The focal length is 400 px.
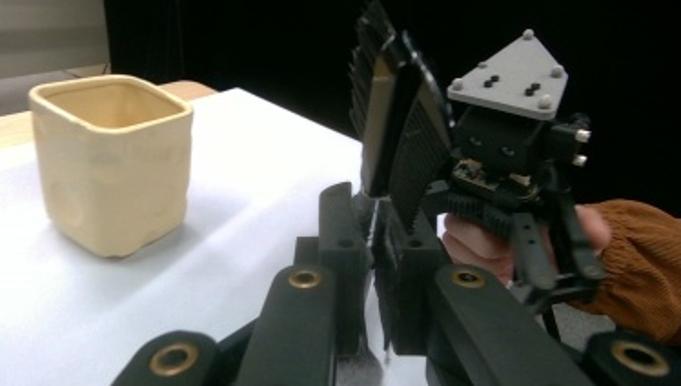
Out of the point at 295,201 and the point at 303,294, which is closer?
the point at 303,294

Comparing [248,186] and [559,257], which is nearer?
[559,257]

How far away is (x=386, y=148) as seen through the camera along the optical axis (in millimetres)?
77

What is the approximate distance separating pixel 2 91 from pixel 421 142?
1.748m

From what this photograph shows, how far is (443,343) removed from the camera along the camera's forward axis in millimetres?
72

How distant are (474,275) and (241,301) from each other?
245mm

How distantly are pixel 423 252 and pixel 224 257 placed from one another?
0.888ft

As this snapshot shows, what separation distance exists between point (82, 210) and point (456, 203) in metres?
0.242

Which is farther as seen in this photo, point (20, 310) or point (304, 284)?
point (20, 310)

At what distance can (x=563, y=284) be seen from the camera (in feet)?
0.610

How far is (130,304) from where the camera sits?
0.850 ft

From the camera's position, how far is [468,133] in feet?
0.701

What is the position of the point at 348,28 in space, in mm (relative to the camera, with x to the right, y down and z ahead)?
(21, -437, 1046)

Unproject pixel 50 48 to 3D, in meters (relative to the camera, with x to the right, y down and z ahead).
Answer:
(-1.045, -0.521, 1.371)

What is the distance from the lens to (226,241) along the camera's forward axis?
0.337 m

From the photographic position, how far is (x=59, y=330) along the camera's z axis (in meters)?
0.231

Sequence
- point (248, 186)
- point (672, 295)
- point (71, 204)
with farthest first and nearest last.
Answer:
point (248, 186)
point (672, 295)
point (71, 204)

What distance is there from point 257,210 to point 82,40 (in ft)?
5.009

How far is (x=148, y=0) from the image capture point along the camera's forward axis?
122.2 cm

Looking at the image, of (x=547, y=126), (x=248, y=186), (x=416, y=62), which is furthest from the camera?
(x=248, y=186)

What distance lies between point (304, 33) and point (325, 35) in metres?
0.065

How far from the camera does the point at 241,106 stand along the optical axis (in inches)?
22.97

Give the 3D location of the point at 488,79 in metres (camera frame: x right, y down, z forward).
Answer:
(0.078, -0.060, 0.211)
